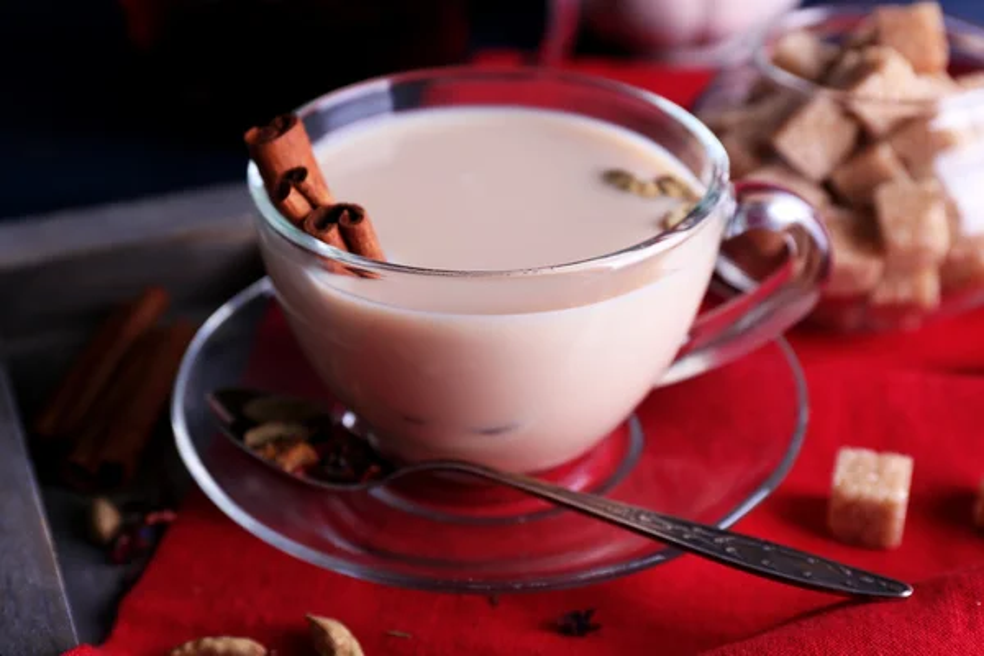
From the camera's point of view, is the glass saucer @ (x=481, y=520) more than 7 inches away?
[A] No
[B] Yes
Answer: [B] Yes
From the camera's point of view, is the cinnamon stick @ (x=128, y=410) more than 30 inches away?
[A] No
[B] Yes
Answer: [A] No
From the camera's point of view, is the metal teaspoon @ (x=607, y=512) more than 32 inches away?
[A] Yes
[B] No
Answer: [B] No
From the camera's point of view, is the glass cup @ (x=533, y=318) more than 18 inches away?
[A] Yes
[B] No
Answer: [B] No
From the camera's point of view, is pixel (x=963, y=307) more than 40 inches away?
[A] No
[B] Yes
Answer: [A] No
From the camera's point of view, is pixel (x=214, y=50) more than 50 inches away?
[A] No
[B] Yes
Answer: [A] No
